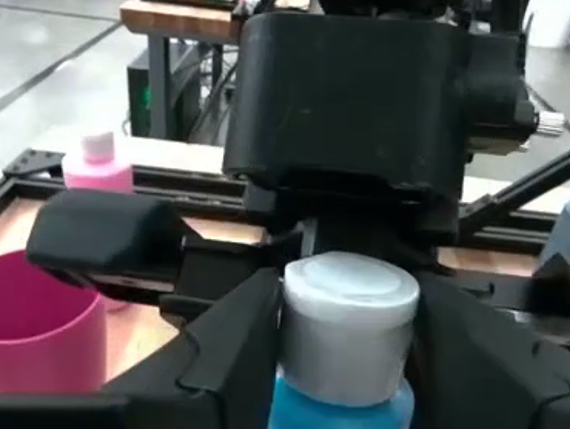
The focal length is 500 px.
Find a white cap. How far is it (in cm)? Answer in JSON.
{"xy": [350, 293], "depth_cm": 9.6}
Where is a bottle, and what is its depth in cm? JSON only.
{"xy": [344, 395], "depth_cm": 9.6}
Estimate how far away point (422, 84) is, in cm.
9.8
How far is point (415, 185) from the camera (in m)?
0.098
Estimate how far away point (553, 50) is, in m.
5.092
